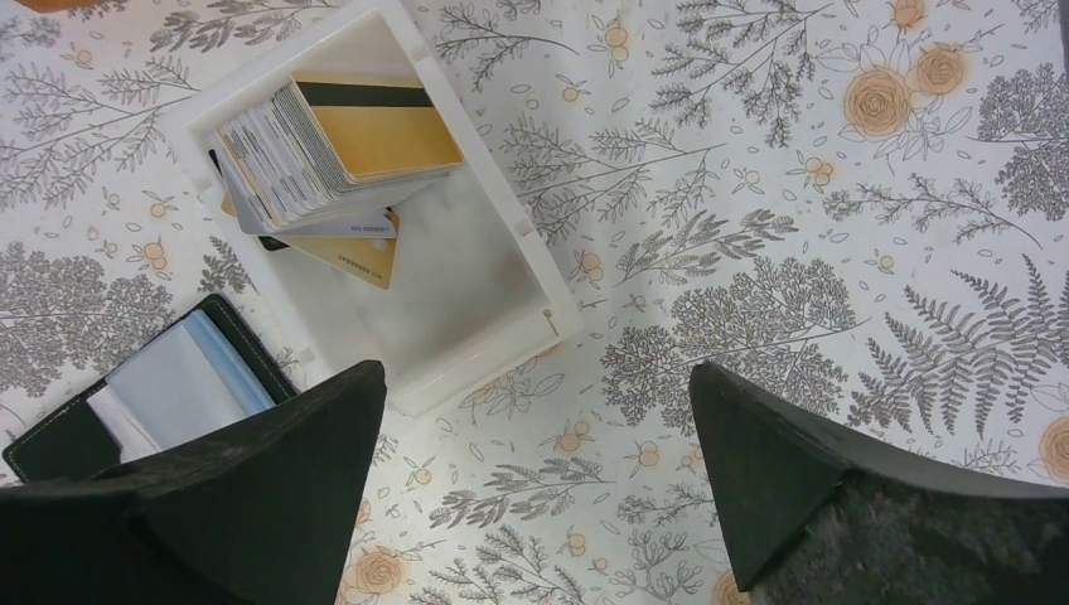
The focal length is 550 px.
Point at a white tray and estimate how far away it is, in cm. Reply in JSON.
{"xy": [473, 309], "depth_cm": 31.8}
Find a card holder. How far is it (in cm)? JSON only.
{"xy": [68, 448], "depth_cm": 31.3}
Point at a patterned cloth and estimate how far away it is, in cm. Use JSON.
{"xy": [784, 160], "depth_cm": 31.6}
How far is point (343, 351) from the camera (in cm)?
26.4
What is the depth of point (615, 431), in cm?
32.2
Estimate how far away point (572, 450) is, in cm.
32.2
